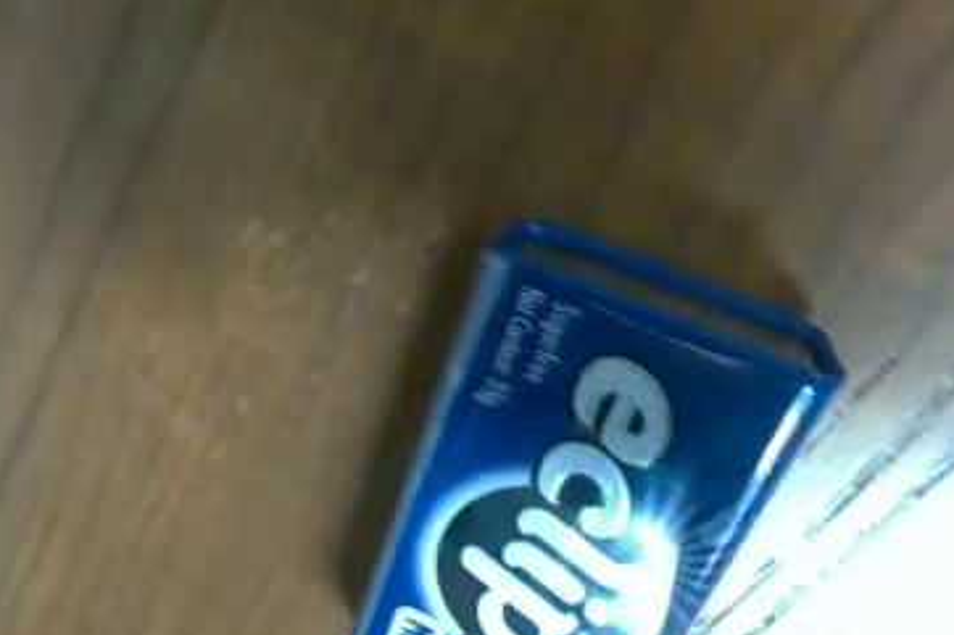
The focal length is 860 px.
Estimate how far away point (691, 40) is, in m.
0.094
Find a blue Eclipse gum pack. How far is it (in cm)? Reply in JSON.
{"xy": [639, 388], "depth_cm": 9.0}
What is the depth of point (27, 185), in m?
0.130
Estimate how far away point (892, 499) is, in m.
0.107
